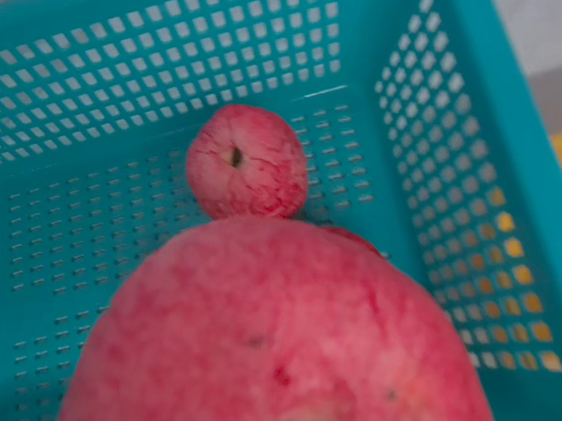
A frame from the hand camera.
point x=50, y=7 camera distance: 21.0 centimetres.
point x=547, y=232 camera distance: 15.5 centimetres.
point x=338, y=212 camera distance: 27.1 centimetres.
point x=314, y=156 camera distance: 28.4 centimetres.
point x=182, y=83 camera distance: 26.5 centimetres.
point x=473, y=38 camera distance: 17.7 centimetres.
